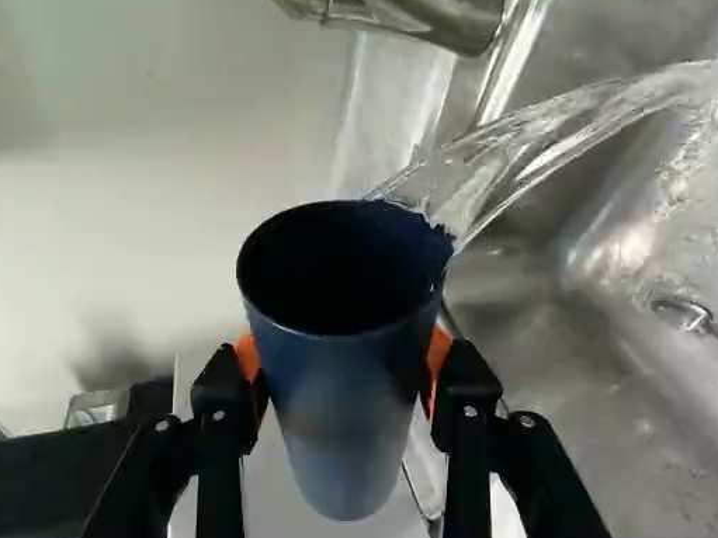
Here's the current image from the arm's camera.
- the spot at (346, 47) camera range: 14.8 inches
- the spot at (454, 363) camera range: 5.1 inches
- the spot at (115, 228) camera range: 16.6 inches
- the spot at (659, 478) camera range: 11.5 inches
- the spot at (363, 106) camera range: 15.7 inches
- the spot at (583, 372) camera range: 14.7 inches
- estimated 3D distance, the spot at (217, 21) to the spot at (659, 478): 22.8 inches
